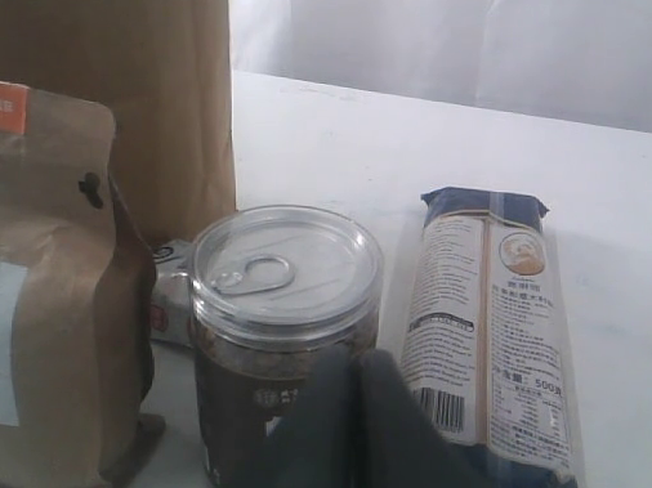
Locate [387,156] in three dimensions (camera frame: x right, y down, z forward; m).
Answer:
(0.060, -0.086, 0.618)

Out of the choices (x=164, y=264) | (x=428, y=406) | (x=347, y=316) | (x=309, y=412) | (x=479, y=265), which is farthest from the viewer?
(x=479, y=265)

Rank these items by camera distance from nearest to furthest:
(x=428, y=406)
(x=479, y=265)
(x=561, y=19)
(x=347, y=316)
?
(x=347, y=316)
(x=428, y=406)
(x=479, y=265)
(x=561, y=19)

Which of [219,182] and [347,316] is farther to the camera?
[219,182]

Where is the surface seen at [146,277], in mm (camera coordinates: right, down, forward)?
(-78, 15, 284)

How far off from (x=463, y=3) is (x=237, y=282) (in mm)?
604

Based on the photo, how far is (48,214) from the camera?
0.249 m

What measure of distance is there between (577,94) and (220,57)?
0.522m

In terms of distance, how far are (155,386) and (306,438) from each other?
296 millimetres

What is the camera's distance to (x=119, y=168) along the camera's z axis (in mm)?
366

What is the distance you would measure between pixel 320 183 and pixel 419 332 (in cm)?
23.4

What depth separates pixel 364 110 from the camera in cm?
71.7

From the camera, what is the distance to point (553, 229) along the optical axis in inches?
20.26

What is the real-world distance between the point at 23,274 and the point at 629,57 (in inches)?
27.63

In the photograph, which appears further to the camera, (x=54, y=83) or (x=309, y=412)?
(x=54, y=83)

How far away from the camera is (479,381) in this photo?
0.330 metres

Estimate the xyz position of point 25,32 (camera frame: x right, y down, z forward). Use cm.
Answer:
(-14.0, -9.9, 30.4)

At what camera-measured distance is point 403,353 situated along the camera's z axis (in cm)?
36.4

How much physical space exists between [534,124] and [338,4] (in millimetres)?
281

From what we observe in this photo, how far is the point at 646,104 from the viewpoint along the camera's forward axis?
29.18 inches

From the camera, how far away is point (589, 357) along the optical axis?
39.0cm

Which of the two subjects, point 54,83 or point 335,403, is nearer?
point 335,403

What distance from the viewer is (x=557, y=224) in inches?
20.49
